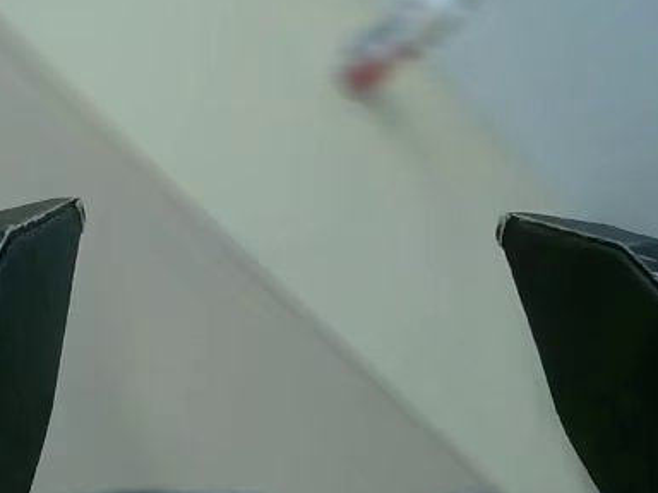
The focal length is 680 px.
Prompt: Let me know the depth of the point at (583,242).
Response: 8.5 cm.

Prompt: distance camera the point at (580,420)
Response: The depth is 8.4 cm.

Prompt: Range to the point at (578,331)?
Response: Depth: 8.3 cm.

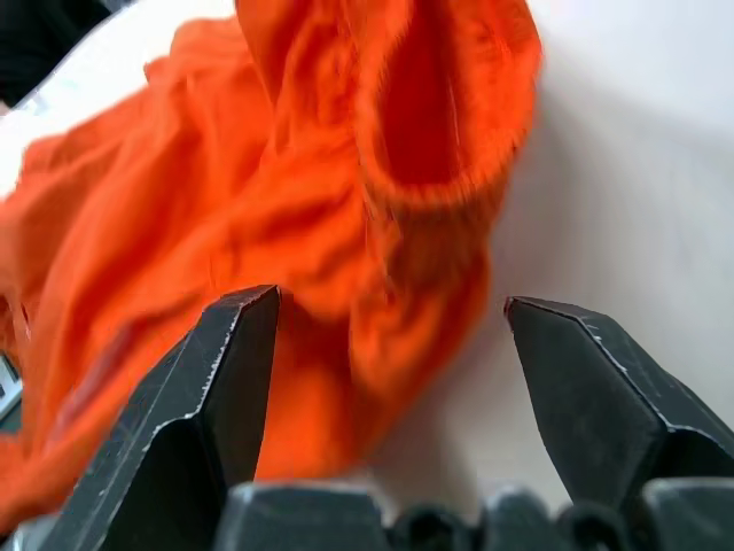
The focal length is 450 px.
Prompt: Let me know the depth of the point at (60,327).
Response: 15.9 cm.

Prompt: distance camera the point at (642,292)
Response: The depth is 12.0 cm.

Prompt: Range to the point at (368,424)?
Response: Depth: 10.1 cm.

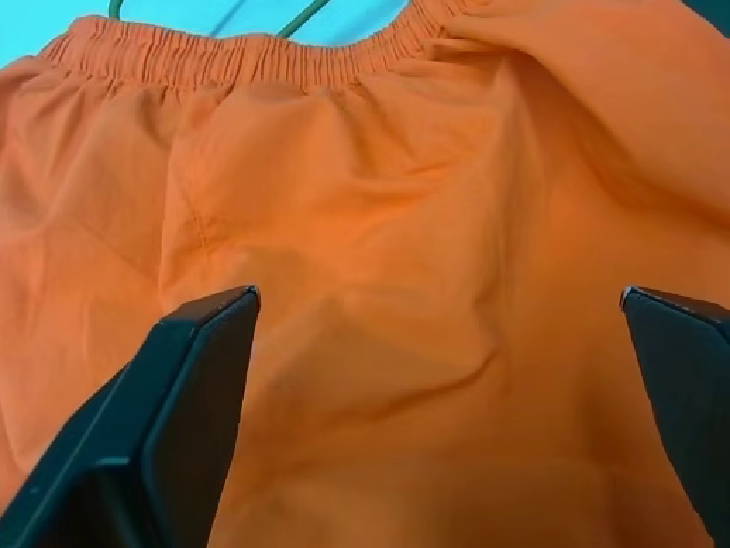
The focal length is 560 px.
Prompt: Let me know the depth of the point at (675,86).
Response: 13.2 cm.

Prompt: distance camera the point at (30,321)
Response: The depth is 15.1 cm.

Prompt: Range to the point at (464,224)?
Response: Depth: 13.7 cm.

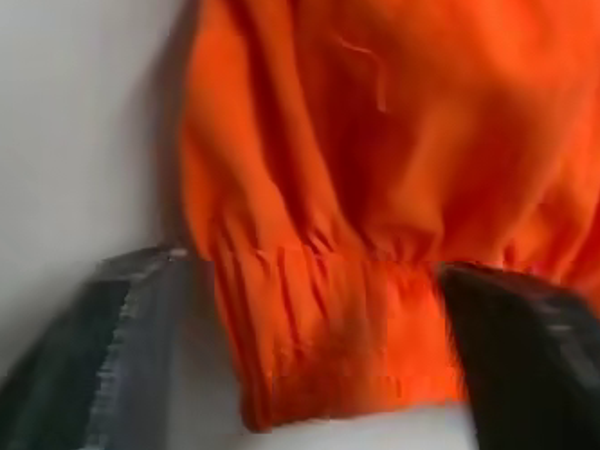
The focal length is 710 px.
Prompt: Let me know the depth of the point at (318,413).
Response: 11.5 cm.

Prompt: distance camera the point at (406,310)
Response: The depth is 12.0 cm.

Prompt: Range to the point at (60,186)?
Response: Depth: 9.8 cm.

